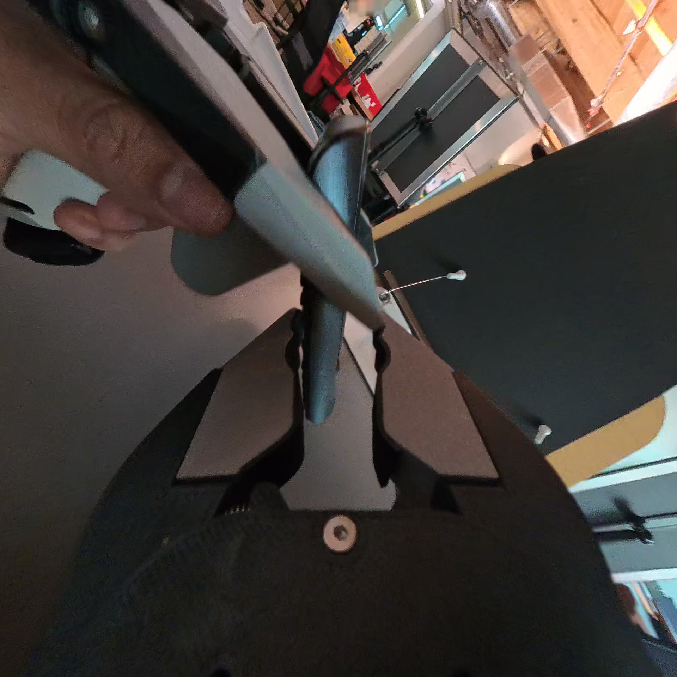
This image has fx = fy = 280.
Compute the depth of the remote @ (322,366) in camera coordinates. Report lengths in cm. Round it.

I'd estimate 13 cm.

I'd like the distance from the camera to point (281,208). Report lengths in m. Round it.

Around 0.08 m.

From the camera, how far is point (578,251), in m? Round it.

Estimated at 0.32 m.

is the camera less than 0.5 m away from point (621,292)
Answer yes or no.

Yes.

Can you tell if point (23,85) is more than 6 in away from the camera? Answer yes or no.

No.

